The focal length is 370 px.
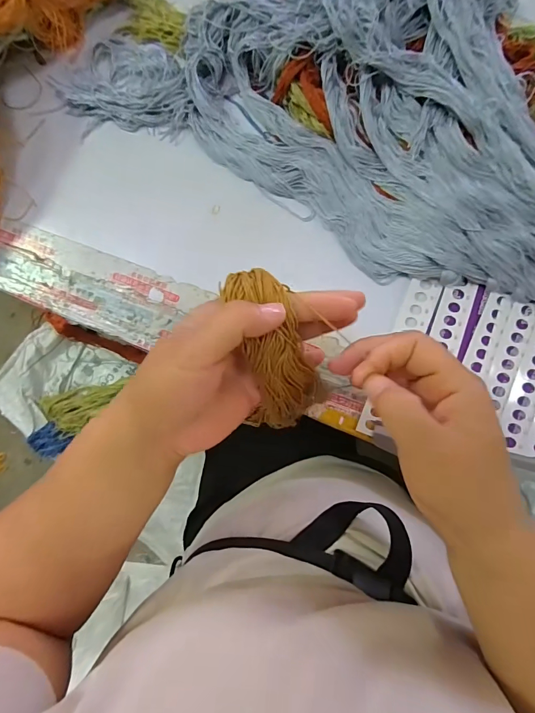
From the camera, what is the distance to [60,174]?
0.42 meters

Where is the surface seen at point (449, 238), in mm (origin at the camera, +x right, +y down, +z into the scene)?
(167, -108, 339)

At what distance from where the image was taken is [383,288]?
0.37 m

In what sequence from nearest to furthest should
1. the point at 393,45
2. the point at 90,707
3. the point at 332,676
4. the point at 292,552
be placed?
the point at 90,707
the point at 332,676
the point at 292,552
the point at 393,45

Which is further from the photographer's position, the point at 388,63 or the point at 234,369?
the point at 388,63

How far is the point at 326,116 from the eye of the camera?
371 millimetres

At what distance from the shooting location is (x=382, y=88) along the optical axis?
359mm

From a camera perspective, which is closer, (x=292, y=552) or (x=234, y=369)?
(x=234, y=369)

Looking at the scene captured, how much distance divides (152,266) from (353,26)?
0.962ft

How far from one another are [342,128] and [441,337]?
227 millimetres

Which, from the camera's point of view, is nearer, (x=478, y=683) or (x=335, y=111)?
(x=478, y=683)

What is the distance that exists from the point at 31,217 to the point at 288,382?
0.39m

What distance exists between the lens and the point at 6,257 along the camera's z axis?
42.1 cm

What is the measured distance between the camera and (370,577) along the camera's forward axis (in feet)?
0.97

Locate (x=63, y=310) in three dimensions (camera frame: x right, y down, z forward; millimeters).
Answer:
(-229, -51, 414)

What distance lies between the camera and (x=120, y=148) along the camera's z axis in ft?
1.36

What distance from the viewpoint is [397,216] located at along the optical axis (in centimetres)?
35.9

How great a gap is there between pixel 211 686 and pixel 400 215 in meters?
0.38

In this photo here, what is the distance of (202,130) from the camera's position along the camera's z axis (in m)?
0.40

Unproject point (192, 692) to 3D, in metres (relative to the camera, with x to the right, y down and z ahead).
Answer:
(-0.033, 0.148, 0.163)

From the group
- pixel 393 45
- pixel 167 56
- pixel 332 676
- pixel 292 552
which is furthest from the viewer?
pixel 167 56

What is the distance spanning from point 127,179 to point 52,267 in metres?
0.13

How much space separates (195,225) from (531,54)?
1.159 feet
